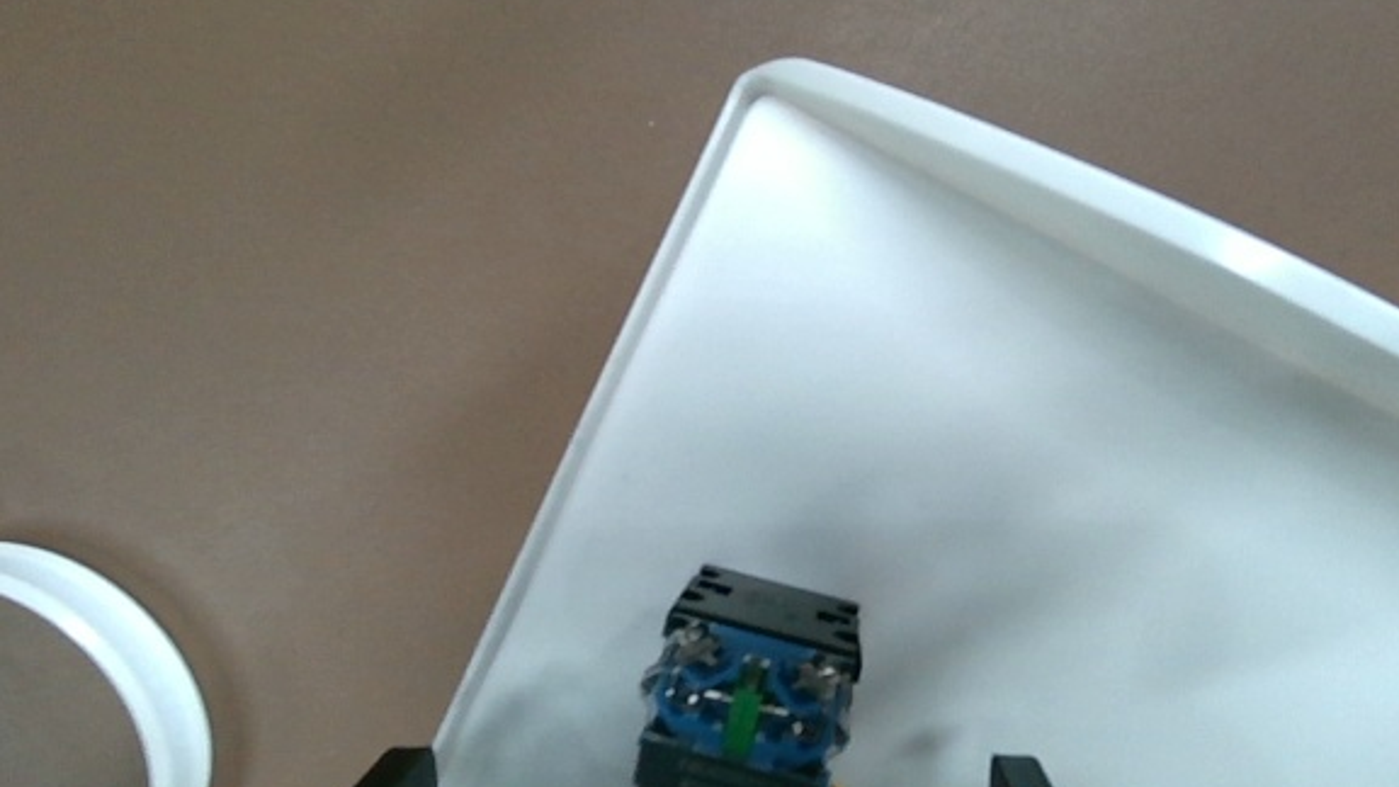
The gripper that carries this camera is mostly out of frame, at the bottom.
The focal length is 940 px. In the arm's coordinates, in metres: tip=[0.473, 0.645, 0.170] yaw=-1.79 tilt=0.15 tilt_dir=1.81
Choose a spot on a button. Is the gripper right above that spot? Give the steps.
Button: at (739, 737)
Where the gripper would land: (723, 772)
Offset right in the image ≈ 0.004 m
Offset up in the image ≈ 0.006 m
Image right, in the arm's axes = (cos(yaw), sin(yaw)) = (cos(-1.79), sin(-1.79)) = (-0.217, -0.976)
Image up, in the arm's axes = (-sin(yaw), cos(yaw)) = (0.976, -0.217)
Move = offset right × image right + offset up × image up = 0.004 × (-0.217, -0.976) + 0.006 × (0.976, -0.217) = (0.005, -0.005) m
Target = tip + move = (0.473, 0.645) + (0.005, -0.005) = (0.478, 0.640) m
Length of the move = √(0.005² + (-0.005)²) = 0.007 m
Lined up (within 0.02 m)? 0.007 < 0.02, so yes
